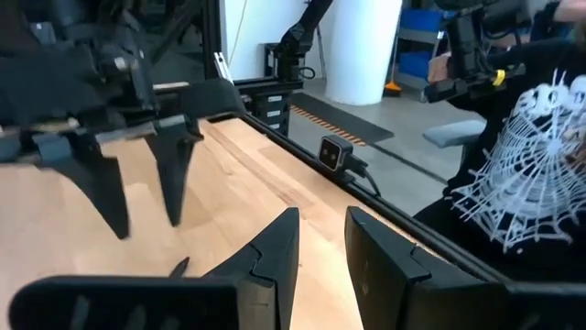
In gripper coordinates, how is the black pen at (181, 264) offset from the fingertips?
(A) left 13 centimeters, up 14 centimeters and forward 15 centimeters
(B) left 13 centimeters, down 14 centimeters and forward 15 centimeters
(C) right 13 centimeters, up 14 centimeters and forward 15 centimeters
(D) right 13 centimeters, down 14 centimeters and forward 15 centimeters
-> (B) left 13 centimeters, down 14 centimeters and forward 15 centimeters
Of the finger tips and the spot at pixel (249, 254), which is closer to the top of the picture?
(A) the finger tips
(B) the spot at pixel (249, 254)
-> (A) the finger tips
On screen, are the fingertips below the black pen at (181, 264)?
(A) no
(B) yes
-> (A) no
